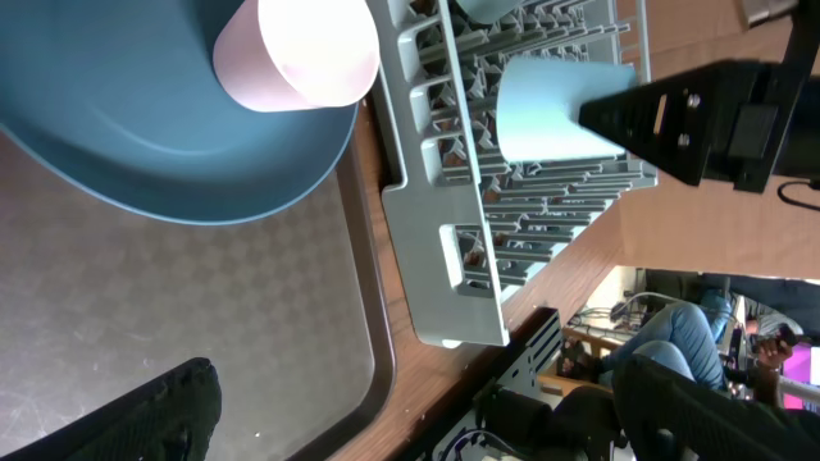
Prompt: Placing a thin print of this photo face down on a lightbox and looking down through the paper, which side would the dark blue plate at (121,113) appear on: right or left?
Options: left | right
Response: right

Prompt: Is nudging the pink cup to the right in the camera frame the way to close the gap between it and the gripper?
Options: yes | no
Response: yes

